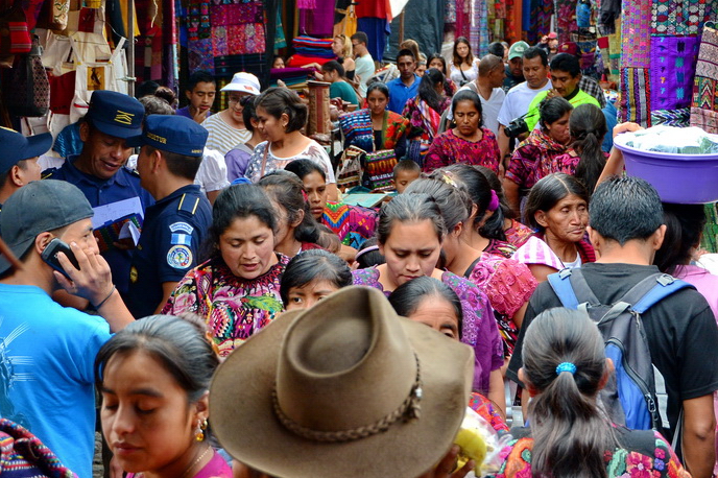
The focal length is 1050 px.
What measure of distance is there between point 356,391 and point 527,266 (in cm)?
314

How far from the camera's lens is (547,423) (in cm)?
267

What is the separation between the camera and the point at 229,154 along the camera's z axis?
7.32m

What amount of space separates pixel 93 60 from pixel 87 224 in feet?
10.5

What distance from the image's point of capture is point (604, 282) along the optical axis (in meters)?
3.50

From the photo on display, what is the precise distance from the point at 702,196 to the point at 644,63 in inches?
97.6

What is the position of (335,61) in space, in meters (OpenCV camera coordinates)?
(-0.28, -2.10, 12.38)

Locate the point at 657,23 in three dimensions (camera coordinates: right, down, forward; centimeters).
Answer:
(175, -126, 619)

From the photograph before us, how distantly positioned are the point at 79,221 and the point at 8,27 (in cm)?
187

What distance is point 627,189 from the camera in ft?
11.9

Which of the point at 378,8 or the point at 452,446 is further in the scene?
the point at 378,8

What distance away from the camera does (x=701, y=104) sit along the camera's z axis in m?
5.94

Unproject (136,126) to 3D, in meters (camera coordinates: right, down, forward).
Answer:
(-1.11, -0.56, 5.20)

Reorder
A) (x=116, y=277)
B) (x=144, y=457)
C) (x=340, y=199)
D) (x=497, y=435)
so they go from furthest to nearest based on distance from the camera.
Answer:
(x=340, y=199) → (x=116, y=277) → (x=497, y=435) → (x=144, y=457)

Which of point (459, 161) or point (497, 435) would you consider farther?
point (459, 161)

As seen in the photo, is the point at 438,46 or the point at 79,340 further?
the point at 438,46

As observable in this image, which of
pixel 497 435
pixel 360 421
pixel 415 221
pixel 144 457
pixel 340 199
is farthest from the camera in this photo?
pixel 340 199

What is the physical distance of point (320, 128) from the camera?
956cm

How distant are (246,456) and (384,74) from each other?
12.9 m

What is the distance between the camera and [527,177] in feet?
24.2

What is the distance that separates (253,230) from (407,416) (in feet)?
8.02

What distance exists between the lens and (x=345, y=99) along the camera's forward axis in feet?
40.2

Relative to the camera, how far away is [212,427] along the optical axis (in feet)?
5.57
